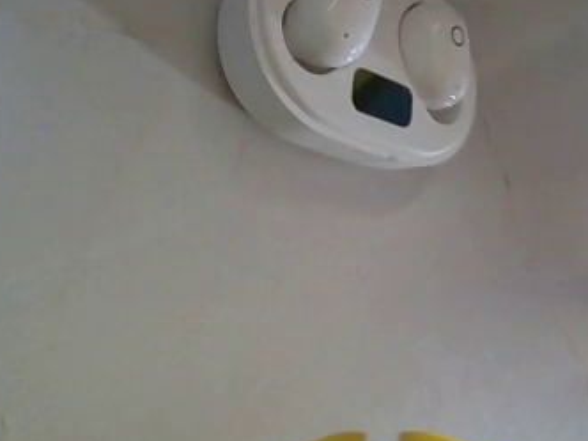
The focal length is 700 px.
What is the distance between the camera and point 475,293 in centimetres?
17.1

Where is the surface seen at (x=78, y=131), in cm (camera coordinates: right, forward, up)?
(-3.4, 11.4, 1.4)

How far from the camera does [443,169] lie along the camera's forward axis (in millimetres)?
167

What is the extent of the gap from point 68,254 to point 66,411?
0.93 inches

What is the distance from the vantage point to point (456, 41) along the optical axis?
0.475ft

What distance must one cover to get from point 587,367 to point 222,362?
4.94 inches

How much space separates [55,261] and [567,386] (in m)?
0.15

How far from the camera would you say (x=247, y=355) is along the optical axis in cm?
12.9

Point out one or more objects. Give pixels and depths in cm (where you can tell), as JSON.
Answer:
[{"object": "white charging case", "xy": [307, 110], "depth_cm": 12.6}, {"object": "small dark window", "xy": [383, 98]}]

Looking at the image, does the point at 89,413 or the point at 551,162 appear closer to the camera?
the point at 89,413

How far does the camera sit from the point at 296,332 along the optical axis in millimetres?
136

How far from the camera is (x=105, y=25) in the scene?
0.387 feet

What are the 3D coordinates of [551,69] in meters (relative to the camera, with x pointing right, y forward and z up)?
(0.078, 0.203, 0.046)

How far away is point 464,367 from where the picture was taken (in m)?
0.17

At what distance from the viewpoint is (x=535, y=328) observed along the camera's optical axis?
185mm

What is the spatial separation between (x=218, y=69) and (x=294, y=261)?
0.128 feet

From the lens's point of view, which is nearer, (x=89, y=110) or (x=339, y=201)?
(x=89, y=110)

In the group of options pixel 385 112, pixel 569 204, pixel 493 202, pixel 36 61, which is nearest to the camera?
pixel 36 61
